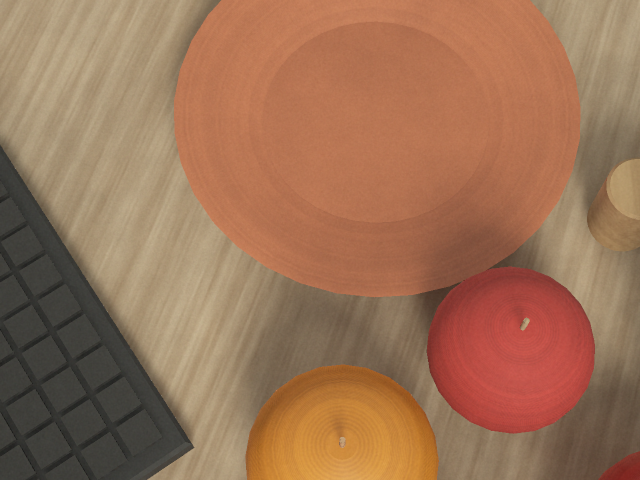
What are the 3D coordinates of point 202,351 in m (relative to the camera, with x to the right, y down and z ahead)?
(-0.058, 0.055, 0.517)

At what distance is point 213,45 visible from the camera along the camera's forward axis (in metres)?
0.562

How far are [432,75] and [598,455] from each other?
0.218 meters

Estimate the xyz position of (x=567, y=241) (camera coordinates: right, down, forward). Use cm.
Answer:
(12.8, 0.1, 53.5)

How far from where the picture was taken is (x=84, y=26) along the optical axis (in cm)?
58.7

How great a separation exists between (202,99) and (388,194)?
11.1cm

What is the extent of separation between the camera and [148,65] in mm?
577

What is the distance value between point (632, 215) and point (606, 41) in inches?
5.18

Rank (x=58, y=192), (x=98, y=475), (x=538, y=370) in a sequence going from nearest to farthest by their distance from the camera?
(x=538, y=370), (x=98, y=475), (x=58, y=192)

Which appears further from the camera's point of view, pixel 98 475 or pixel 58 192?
pixel 58 192

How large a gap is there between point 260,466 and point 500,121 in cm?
23.3

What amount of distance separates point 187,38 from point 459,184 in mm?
174

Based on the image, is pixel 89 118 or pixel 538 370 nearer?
pixel 538 370

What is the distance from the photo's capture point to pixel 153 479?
494mm

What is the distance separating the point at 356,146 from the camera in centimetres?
55.3

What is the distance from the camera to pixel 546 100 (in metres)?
0.549

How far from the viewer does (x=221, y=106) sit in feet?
1.816

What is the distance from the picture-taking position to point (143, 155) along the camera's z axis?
1.827ft

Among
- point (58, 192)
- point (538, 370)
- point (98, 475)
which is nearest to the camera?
point (538, 370)

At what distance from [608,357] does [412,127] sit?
15.7 cm

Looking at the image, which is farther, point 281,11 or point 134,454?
point 281,11

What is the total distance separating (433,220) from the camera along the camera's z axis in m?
0.534

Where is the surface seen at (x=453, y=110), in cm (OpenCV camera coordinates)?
(7.2, -7.0, 56.0)
